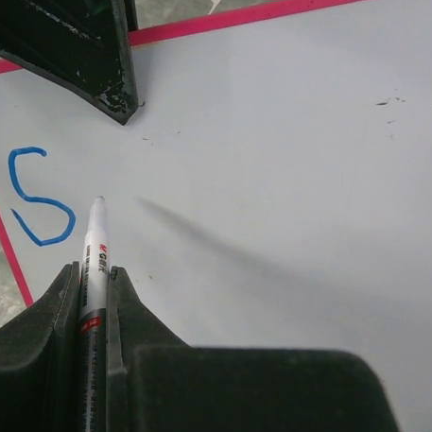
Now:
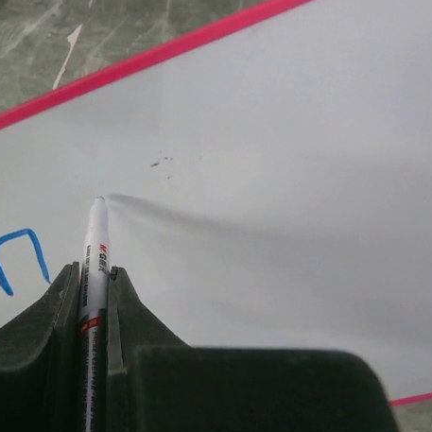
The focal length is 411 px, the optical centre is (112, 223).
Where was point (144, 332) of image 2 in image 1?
on the gripper
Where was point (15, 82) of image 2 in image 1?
hidden
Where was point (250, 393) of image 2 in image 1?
on the gripper
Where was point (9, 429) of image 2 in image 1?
on the gripper
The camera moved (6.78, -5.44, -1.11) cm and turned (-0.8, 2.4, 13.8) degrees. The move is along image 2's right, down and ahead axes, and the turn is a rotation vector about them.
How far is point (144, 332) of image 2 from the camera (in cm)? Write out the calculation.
Match in image 1: it moves with the camera, so can't triangulate
Depth ≈ 8.3 cm
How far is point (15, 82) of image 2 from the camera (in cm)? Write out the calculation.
Match in image 1: hidden, so can't triangulate
Depth ≈ 41.1 cm
